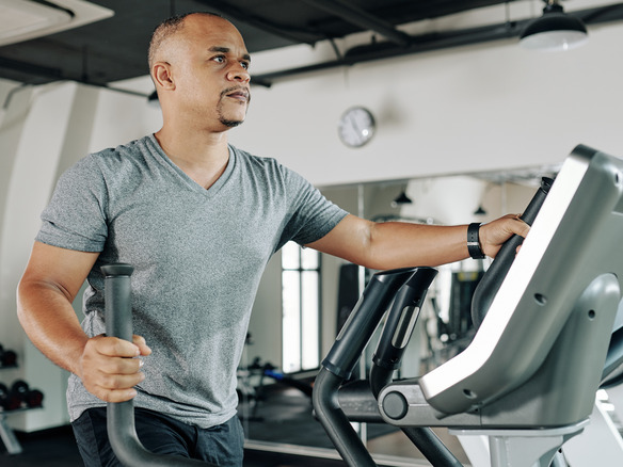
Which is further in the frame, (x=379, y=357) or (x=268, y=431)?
(x=268, y=431)

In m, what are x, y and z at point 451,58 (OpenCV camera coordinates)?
(0.96, -1.20, 5.03)

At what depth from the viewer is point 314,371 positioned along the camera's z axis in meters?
5.64

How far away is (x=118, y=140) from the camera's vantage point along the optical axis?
6541mm

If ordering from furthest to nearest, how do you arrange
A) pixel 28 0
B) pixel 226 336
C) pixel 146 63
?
pixel 146 63
pixel 28 0
pixel 226 336

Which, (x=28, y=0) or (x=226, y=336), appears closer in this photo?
(x=226, y=336)

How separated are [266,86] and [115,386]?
506cm

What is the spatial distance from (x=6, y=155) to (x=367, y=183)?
3.46 metres

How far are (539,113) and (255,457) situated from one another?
3276 mm

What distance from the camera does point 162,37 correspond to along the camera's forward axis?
1596 mm

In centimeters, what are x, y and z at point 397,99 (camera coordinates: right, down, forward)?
(61, -96, 525)

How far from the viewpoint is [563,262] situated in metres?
0.83

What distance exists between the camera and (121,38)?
5.48 m

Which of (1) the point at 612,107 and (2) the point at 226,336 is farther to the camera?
(1) the point at 612,107

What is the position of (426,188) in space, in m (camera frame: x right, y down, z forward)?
(0.80, -0.32, 5.11)

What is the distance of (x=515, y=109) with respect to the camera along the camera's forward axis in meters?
4.74

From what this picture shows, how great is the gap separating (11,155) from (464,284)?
4.30 metres

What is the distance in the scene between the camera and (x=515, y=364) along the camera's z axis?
87cm

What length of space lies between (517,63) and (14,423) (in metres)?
5.14

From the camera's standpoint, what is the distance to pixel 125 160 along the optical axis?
146 cm

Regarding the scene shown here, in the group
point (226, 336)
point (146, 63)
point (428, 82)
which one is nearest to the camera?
point (226, 336)

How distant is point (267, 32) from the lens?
5293 millimetres

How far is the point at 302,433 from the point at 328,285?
1.18 meters
